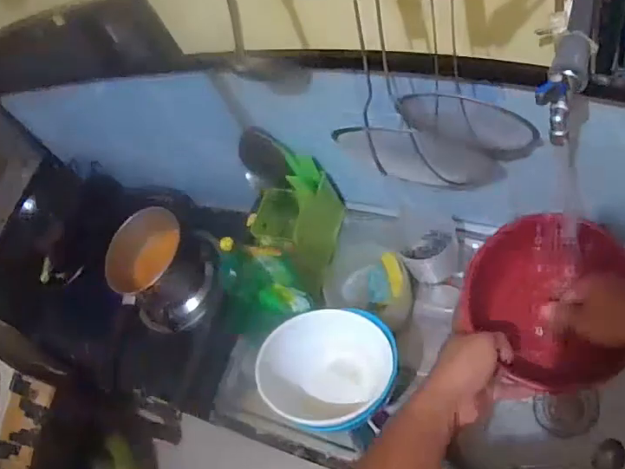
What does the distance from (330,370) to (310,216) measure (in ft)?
0.823

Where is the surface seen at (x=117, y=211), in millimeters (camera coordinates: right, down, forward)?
(-457, -65, 1201)

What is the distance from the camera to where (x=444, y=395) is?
1.470ft

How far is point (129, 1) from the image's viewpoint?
77.3 centimetres

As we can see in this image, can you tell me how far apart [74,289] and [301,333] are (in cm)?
75.1

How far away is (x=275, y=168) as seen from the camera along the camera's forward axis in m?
0.861

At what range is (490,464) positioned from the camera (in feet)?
2.483

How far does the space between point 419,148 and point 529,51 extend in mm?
186

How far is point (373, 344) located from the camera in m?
0.714

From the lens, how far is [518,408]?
0.766m

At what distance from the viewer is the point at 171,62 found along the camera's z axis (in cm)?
87.2

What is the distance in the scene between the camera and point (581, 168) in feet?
1.958

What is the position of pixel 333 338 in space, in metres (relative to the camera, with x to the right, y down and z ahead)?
(0.027, 0.140, 0.719)

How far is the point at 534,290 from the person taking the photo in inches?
22.02

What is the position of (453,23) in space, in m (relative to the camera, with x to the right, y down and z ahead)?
(0.161, -0.268, 0.617)
